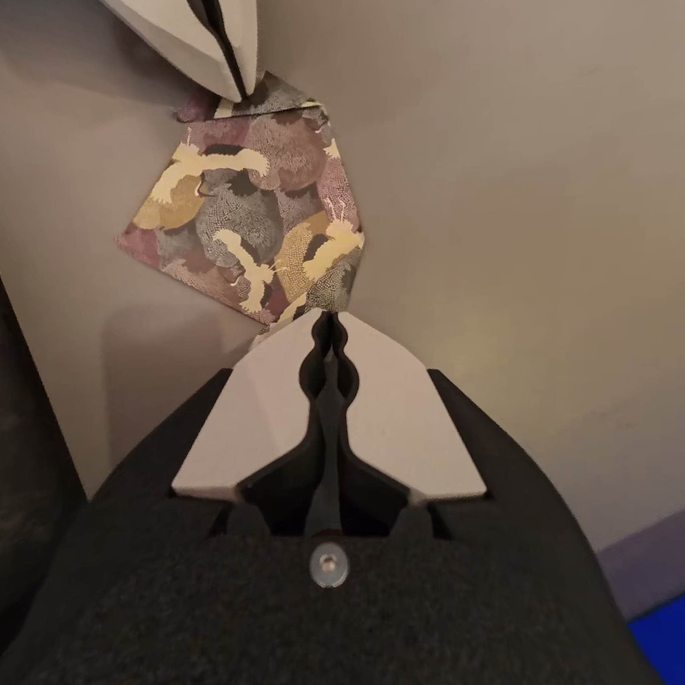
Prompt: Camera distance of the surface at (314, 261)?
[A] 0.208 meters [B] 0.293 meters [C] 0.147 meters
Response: [C] 0.147 meters

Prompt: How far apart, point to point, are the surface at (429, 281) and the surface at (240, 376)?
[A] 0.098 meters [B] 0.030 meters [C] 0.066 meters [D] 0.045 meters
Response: [A] 0.098 meters

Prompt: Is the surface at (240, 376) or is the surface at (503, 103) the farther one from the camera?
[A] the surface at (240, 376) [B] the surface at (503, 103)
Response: [B] the surface at (503, 103)

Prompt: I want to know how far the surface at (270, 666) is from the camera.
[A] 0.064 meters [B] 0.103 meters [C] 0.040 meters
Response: [C] 0.040 meters

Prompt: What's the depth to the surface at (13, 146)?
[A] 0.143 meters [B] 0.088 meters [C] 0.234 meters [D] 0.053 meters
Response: [A] 0.143 meters

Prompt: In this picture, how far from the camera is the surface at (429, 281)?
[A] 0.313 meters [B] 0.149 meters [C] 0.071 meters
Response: [B] 0.149 meters

